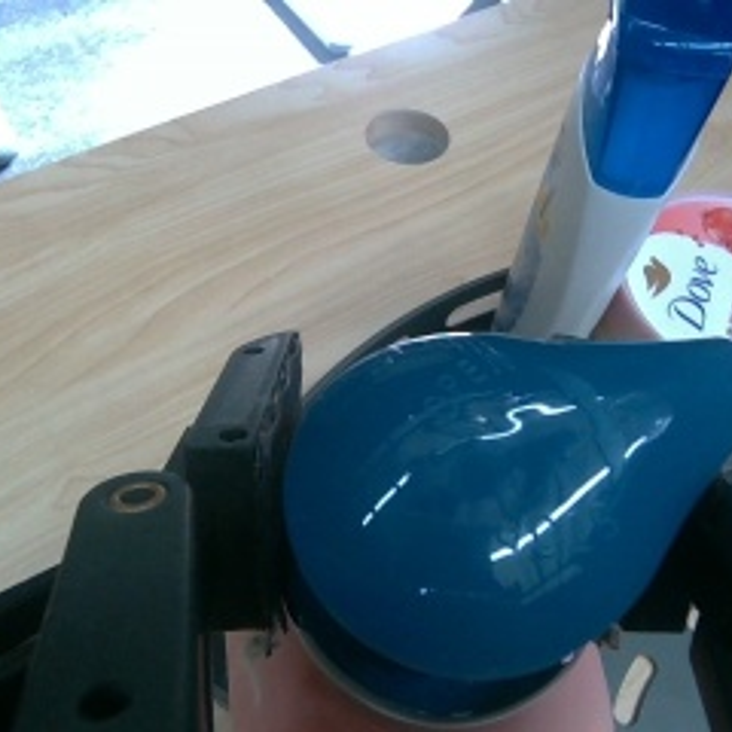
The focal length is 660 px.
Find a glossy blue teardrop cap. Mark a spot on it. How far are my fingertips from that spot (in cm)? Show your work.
Where the fingertips would meet: pixel (419, 410), depth ≈ 11.4 cm
Glossy blue teardrop cap: pixel (504, 462), depth ≈ 7.3 cm
Forward = object depth - fingertip depth = 7.3 - 11.4 = -4.1 cm
Right of the fingertips ≈ 0.6 cm
Down from the fingertips ≈ 0.3 cm
Straight-line distance = √(forward² + right² + down²) = √((-4.1)² + 0.6² + 0.3²) = 4.2 cm
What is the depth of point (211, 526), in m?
0.078
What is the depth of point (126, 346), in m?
0.301
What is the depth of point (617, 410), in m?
0.076
